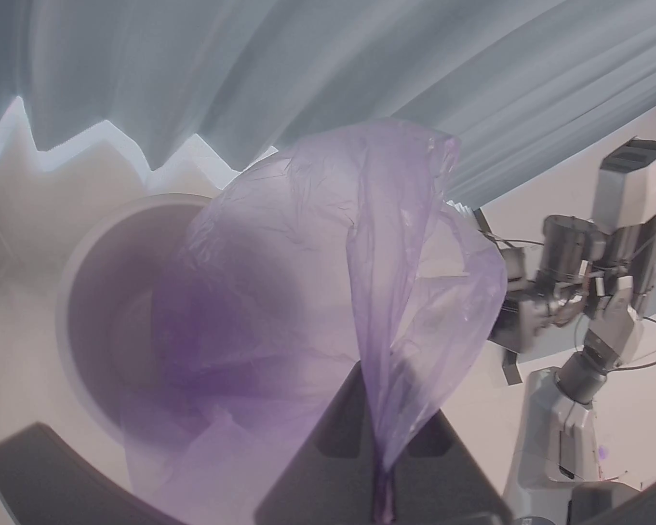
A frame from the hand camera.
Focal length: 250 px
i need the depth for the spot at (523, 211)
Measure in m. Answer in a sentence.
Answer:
As far as I can tell, the spot at (523, 211) is 1.62 metres from the camera.
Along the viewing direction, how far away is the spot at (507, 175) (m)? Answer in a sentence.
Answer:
The scene depth at the spot at (507, 175) is 1.25 metres.
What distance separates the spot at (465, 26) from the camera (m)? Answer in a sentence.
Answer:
Relative to the camera, the spot at (465, 26) sits at a depth of 0.29 metres.
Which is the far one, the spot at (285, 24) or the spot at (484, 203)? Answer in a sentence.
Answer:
Comparing the spot at (484, 203) and the spot at (285, 24), the more distant object is the spot at (484, 203).
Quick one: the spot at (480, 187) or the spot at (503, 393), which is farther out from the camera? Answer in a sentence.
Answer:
Given the spot at (503, 393) and the spot at (480, 187), the farther one from the lens is the spot at (480, 187).
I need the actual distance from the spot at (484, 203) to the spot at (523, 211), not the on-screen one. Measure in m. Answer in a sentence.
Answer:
Going straight from the spot at (484, 203) to the spot at (523, 211) covers 0.34 metres.
